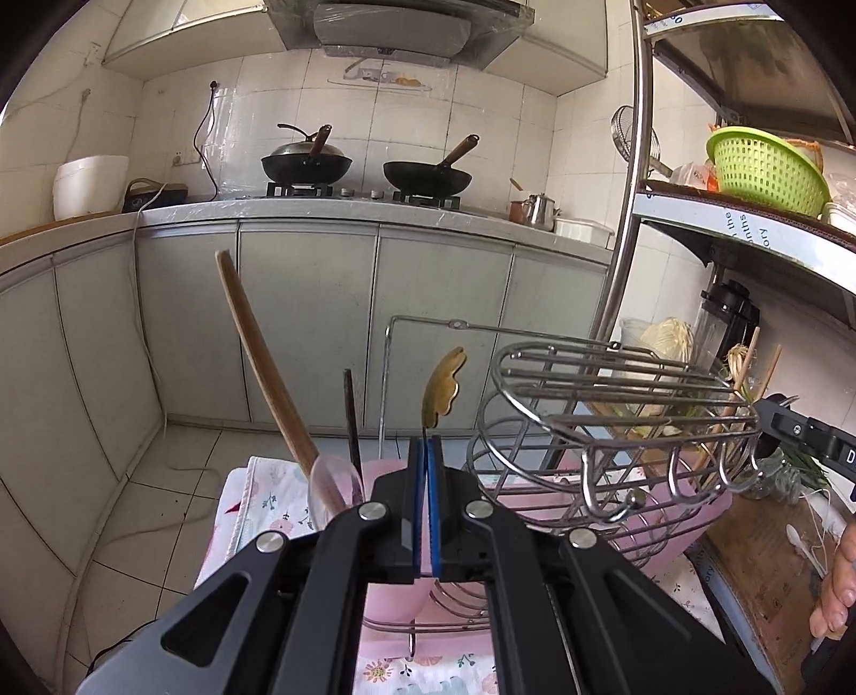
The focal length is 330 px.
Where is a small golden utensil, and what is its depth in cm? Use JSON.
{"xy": [442, 388], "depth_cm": 12.5}
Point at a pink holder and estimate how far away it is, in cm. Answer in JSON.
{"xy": [396, 594], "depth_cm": 13.6}
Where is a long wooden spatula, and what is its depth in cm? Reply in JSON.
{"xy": [268, 369], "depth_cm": 9.6}
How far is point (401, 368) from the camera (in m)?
1.017
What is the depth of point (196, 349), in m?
0.851
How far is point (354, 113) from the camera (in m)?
1.068
